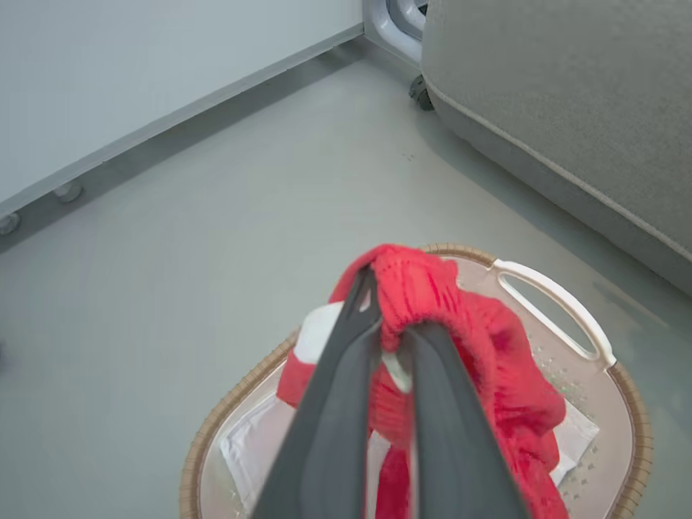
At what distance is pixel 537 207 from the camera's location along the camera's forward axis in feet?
1.571

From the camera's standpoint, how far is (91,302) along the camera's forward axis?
1.524 ft

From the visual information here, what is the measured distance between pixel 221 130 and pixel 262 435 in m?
0.499

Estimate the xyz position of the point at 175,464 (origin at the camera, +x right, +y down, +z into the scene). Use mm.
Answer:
(-171, 208, 369)

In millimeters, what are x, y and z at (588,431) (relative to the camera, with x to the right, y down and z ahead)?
(195, 140, 264)

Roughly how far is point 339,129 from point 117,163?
0.359 metres

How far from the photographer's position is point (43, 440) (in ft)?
1.282

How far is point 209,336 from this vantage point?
0.431 metres

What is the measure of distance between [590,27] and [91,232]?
0.638 metres

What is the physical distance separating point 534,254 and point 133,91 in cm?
56.8

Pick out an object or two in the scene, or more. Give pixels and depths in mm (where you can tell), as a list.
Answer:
- red shorts (494, 352)
- basket (631, 417): 227 mm

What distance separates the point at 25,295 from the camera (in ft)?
1.566

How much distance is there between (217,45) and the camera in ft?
1.598

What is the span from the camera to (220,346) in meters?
0.424

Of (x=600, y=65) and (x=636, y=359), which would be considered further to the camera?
(x=636, y=359)

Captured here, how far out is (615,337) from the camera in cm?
38.6

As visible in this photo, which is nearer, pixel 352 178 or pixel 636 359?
pixel 636 359

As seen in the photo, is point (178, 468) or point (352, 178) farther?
point (352, 178)
